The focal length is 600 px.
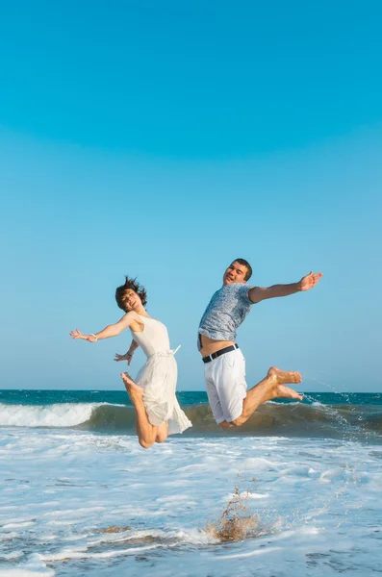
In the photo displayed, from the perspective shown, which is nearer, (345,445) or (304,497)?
(304,497)

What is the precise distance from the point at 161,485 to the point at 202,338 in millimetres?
3530

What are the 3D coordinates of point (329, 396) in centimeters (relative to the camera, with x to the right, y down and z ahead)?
(1073, 838, 4659)

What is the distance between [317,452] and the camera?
41.2 feet

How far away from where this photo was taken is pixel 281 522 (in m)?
6.46

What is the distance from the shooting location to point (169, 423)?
6.84 meters

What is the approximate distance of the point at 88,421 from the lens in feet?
76.7

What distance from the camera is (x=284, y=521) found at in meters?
6.50

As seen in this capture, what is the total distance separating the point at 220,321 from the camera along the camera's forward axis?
6000 millimetres

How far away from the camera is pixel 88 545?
5520 mm

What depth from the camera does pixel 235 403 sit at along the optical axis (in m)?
5.98

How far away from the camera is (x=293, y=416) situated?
804 inches

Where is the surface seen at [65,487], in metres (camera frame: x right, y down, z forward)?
(-1.78, 2.84, 8.59)

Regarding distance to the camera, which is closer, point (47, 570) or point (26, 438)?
point (47, 570)

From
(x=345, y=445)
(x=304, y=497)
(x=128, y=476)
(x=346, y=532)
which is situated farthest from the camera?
(x=345, y=445)

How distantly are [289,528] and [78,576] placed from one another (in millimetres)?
2457

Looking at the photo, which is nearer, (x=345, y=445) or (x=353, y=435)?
(x=345, y=445)

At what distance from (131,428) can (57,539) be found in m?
14.2

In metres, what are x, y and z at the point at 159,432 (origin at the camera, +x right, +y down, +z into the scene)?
(-0.34, 1.54, 6.45)

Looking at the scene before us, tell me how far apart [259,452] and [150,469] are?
3.12 metres

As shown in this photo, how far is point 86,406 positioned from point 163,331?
19.8 metres

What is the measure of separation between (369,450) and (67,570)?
32.0ft

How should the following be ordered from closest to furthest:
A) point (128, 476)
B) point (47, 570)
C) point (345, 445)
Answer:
point (47, 570) → point (128, 476) → point (345, 445)
